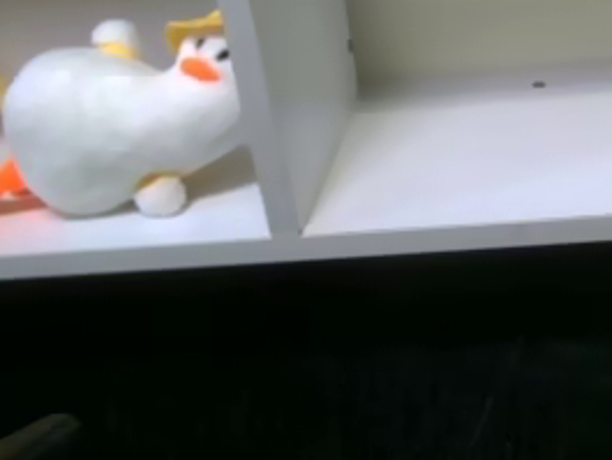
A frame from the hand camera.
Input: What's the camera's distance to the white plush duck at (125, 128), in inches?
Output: 13.7
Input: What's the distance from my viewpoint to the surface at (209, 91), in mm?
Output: 348
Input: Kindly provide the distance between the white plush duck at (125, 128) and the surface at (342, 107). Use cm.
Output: 12.5
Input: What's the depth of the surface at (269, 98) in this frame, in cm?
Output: 30.8
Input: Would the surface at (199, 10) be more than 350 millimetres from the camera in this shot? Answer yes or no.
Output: yes
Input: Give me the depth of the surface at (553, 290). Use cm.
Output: 39.9
